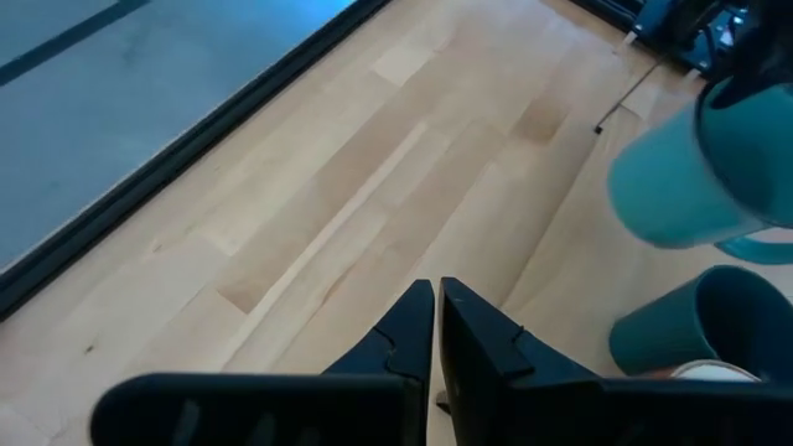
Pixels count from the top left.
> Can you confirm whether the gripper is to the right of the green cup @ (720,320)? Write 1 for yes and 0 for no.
0
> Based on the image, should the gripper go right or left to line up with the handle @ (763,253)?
right
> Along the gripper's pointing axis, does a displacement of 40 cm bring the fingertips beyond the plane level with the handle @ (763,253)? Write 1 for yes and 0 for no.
1
